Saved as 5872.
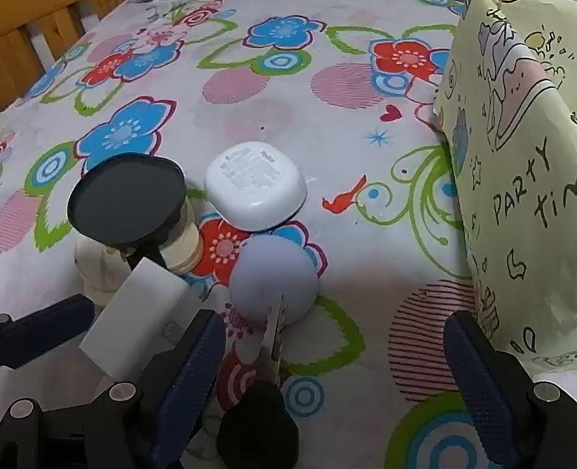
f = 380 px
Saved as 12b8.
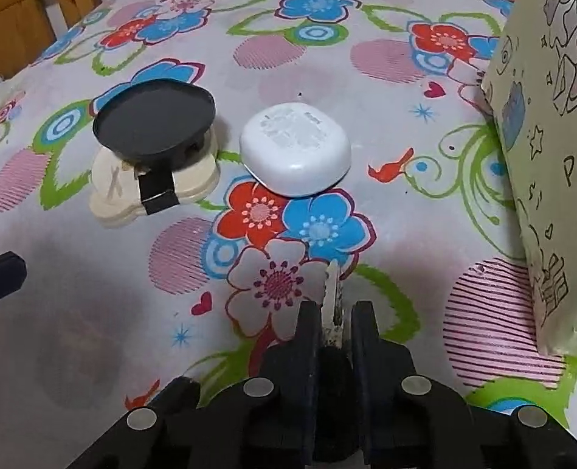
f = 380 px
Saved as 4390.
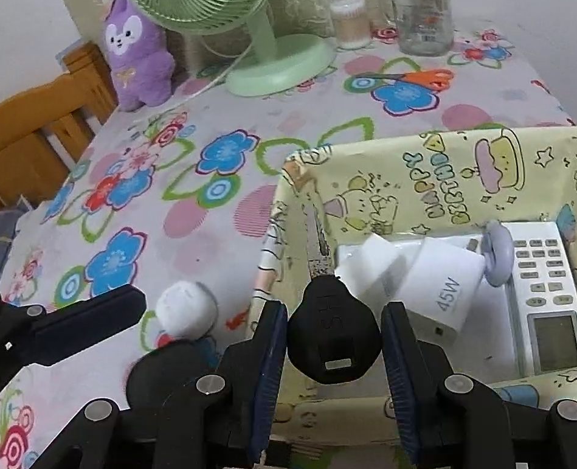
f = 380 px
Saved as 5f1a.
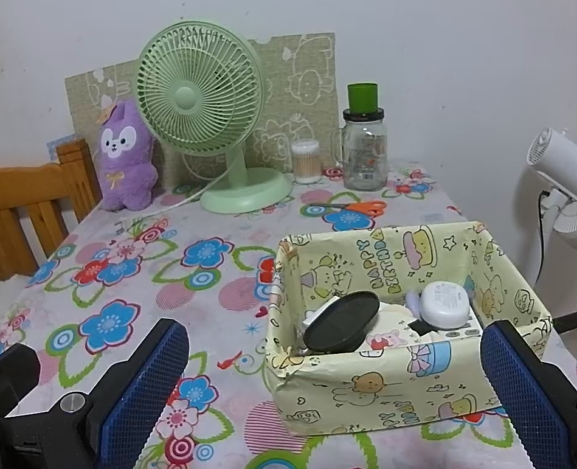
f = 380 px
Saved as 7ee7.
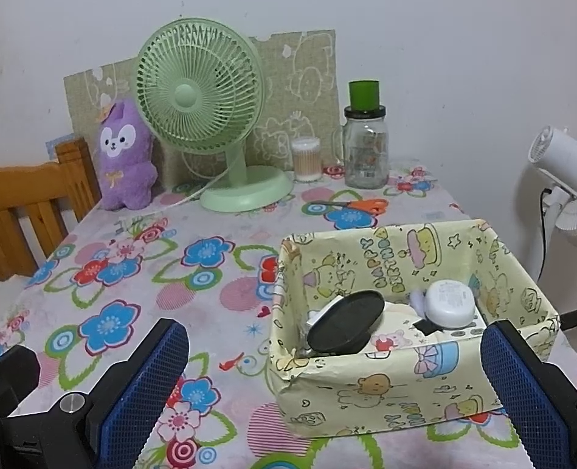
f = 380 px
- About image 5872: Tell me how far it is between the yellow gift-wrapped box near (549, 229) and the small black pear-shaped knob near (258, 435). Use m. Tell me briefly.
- Roughly 0.115 m in a straight line.
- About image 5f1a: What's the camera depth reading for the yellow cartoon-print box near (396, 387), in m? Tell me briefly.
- Around 0.214 m.
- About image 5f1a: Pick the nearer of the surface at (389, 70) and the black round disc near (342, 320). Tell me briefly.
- Going with the black round disc near (342, 320).
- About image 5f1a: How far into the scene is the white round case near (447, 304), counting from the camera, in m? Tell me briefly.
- Estimated at 0.301 m.
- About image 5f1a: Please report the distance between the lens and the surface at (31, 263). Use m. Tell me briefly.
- About 0.881 m.
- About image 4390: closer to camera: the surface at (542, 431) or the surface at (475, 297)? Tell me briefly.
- That's the surface at (542, 431).
